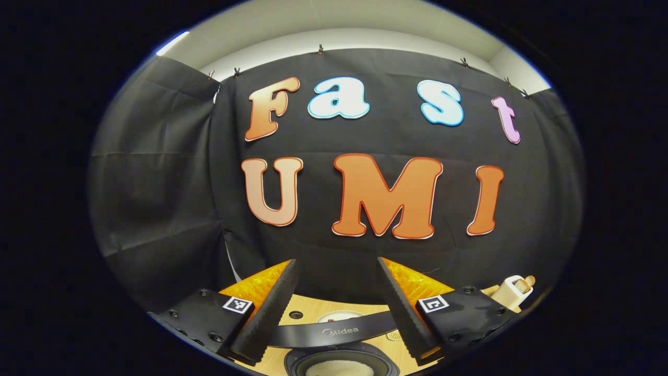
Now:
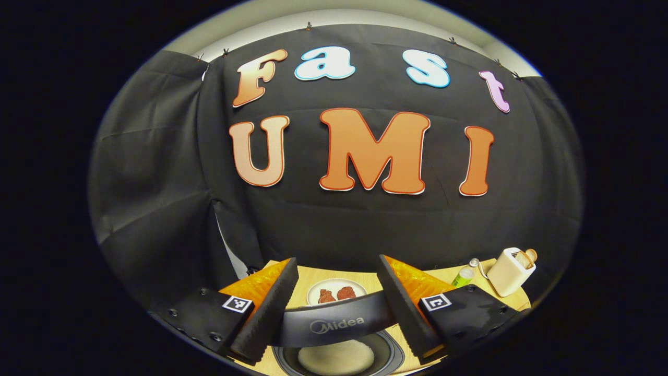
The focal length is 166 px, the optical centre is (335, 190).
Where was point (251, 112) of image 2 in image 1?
[264, 149]
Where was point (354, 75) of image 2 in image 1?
[368, 115]
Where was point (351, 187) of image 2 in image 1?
[362, 233]
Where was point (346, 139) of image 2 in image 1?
[360, 187]
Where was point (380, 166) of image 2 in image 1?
[391, 214]
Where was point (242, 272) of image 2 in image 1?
hidden
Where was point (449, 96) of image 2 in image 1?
[462, 135]
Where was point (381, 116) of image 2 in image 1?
[394, 162]
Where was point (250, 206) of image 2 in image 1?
[261, 239]
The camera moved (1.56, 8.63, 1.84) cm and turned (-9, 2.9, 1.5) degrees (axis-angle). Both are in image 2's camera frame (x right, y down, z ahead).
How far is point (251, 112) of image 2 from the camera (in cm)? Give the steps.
In image 1: (264, 149)
Lens distortion: too large to triangulate
Estimated depth ≈ 54.8 cm
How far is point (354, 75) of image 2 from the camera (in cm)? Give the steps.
In image 1: (368, 115)
Lens distortion: too large to triangulate
Estimated depth ≈ 45.4 cm
